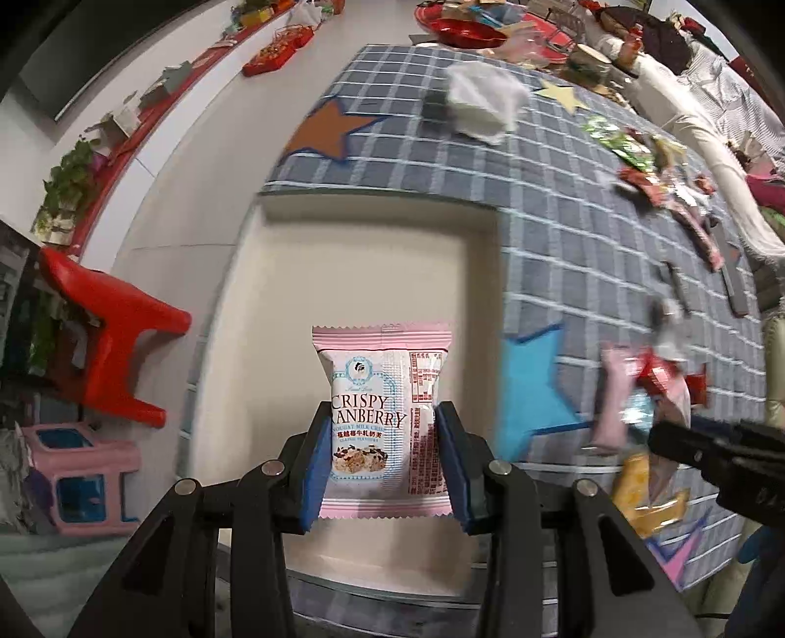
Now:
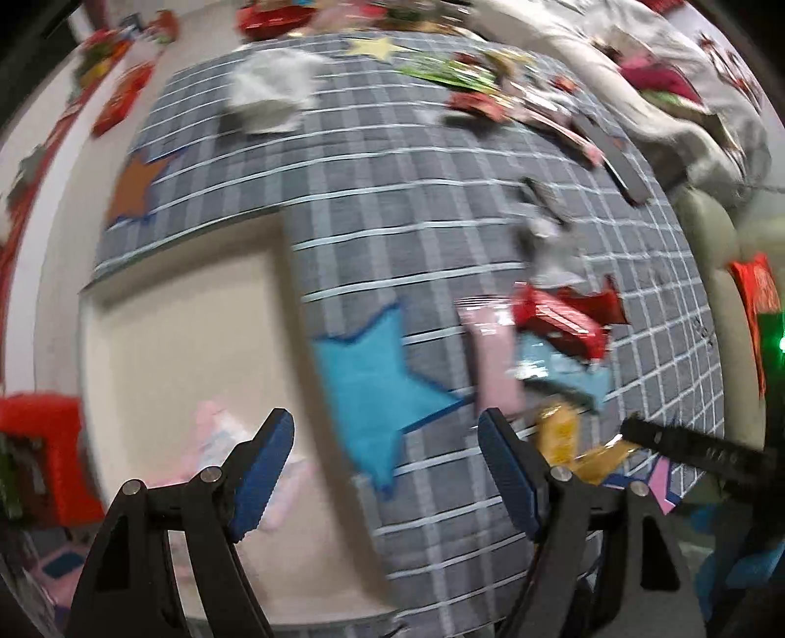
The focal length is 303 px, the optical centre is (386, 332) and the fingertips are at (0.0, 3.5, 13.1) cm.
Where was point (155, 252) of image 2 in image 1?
[350, 193]
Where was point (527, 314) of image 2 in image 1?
[645, 372]
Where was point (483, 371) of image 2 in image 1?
[605, 405]
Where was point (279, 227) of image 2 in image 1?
[489, 225]
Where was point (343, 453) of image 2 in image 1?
[486, 435]
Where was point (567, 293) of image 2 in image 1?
[674, 367]
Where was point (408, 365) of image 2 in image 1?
[556, 379]
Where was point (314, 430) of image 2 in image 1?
[459, 406]
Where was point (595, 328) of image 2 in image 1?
[685, 402]
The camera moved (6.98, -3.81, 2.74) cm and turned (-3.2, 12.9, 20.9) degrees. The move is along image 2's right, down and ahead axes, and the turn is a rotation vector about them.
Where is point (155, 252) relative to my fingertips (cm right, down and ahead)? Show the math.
In image 1: (350, 193)
Lens distortion: too large to triangulate
Depth by eye ≈ 17.6 cm
Right of the camera ≈ -17.8 cm
Down from the camera ≈ -6.2 cm
Offset = (right, down, depth) - fingertips = (-17.8, -6.2, 17.6) - (0.0, 3.5, 13.1) = (-17.8, -9.7, 4.5) cm
Would closing now pinch that exact spot? no
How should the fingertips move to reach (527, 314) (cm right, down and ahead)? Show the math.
In image 1: (645, 372)
Lens distortion: too large to triangulate
Depth by eye ≈ 21.0 cm
Right of the camera ≈ 10.6 cm
Down from the camera ≈ -1.4 cm
Offset = (right, down, depth) - fingertips = (10.6, -1.4, 21.0) - (0.0, 3.5, 13.1) = (10.6, -4.9, 7.9) cm
Would closing now pinch that exact spot? no
